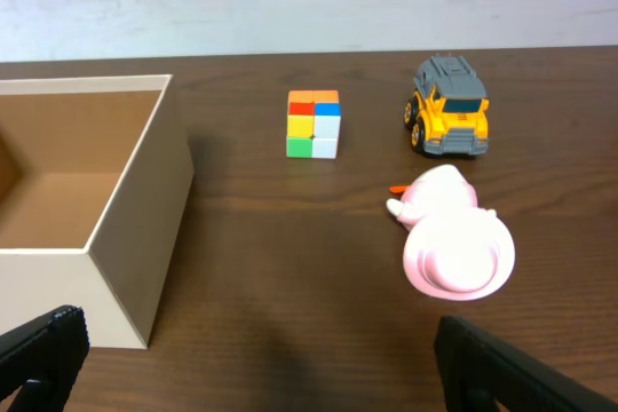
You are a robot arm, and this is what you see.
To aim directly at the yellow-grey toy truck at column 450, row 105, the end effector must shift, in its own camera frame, up.
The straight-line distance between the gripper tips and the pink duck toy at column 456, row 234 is 18.0 cm.
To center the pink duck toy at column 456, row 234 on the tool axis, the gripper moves 12.1 cm to the right and 4.0 cm down.
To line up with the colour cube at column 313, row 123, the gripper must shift right.
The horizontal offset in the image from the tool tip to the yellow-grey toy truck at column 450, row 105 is 17.2 cm to the right.
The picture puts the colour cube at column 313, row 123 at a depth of 34.6 cm.
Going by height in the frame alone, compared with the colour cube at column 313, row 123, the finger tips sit lower.
